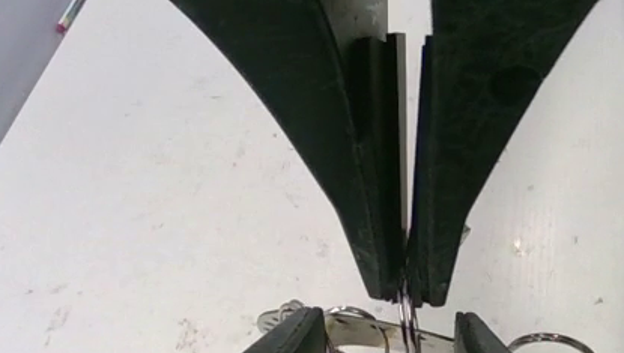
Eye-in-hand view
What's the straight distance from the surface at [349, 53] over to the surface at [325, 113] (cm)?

1.2 centimeters.

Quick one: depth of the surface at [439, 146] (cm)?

11.0 centimeters.

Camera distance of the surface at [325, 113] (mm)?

108 millimeters.

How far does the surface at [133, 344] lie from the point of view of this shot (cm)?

54.6 centimeters.

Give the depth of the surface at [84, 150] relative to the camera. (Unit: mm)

730 millimeters.

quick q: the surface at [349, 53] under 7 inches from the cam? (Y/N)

Y.

